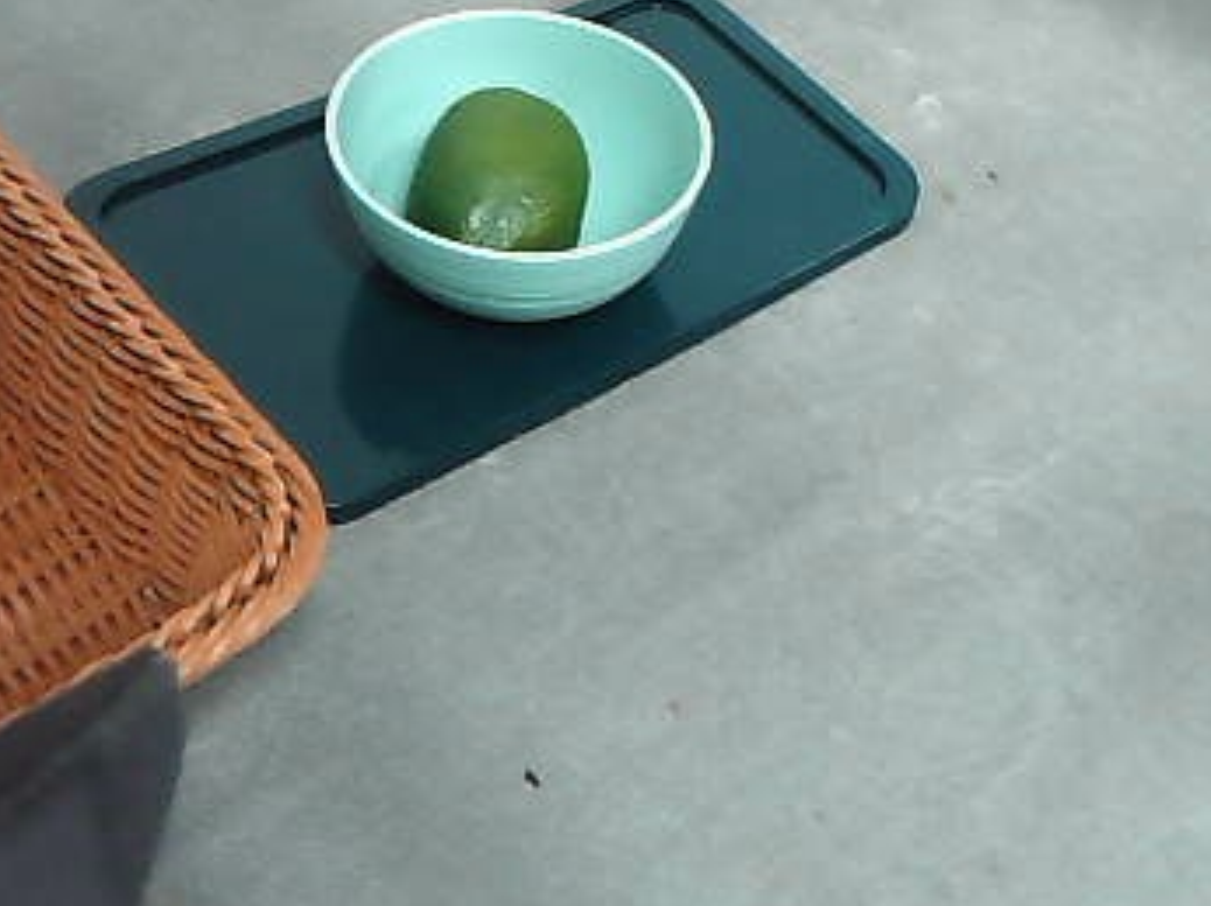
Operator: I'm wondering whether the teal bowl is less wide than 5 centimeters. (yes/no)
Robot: No
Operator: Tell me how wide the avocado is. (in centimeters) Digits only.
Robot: 5.4
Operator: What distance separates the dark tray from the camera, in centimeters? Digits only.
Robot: 49.3
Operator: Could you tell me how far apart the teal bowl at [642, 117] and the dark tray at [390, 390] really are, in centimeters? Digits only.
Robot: 12.5
